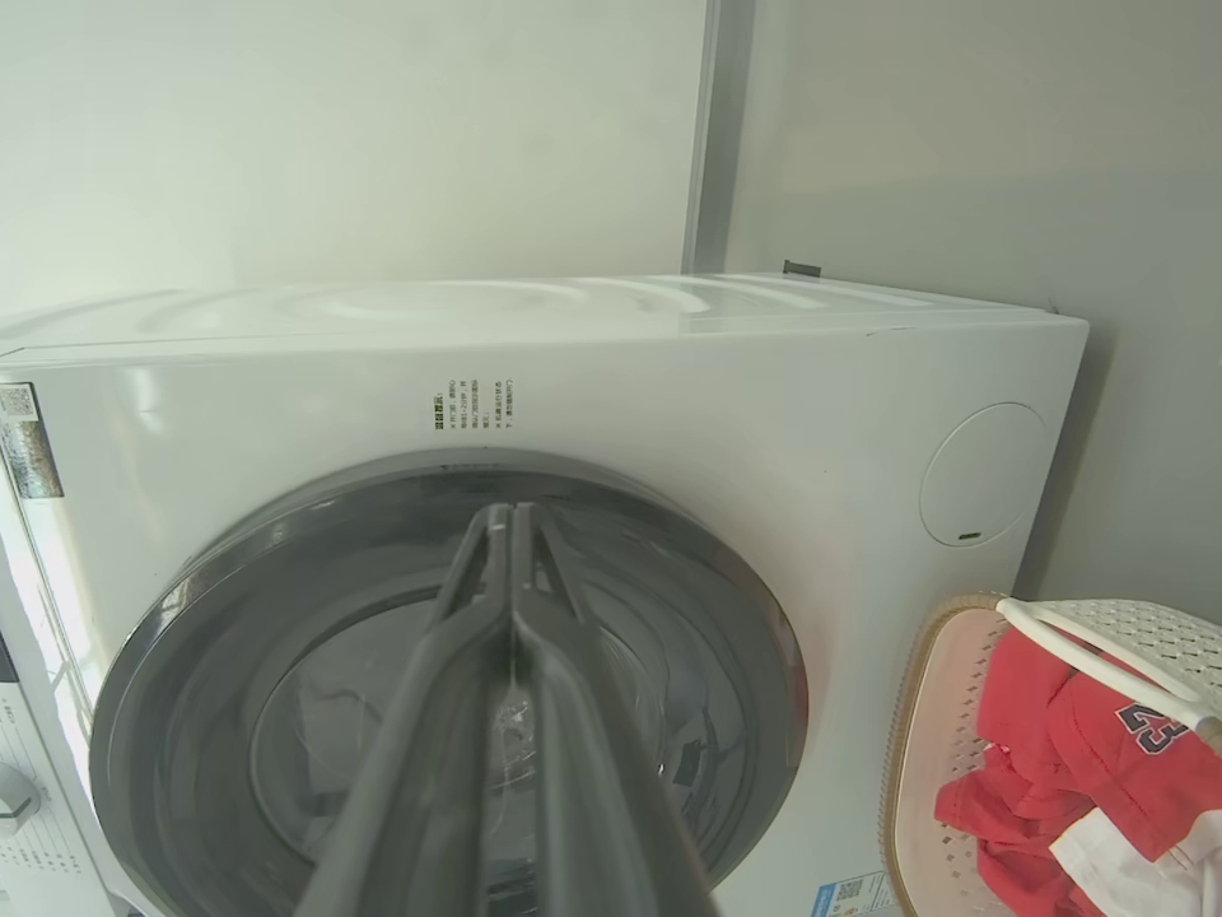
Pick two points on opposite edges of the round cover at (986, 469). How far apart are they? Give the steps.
Real size ~ 10.9 cm
Opposite edges: (961, 546), (1009, 402)
Size in the image = sqrt((1009 - 961)**2 + (546 - 402)**2) = 152 px
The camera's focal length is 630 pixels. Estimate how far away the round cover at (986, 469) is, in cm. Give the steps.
Distance from the camera = focal length * real size / size in the image = 630 * 10.9 / 152 = 45.2 cm
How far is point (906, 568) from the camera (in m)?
0.47
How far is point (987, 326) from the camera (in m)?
0.41
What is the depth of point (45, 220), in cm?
79.9
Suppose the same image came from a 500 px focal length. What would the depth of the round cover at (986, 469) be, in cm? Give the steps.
Distance from the camera = focal length * real size / size in the image = 500 * 10.9 / 152 = 35.9 cm
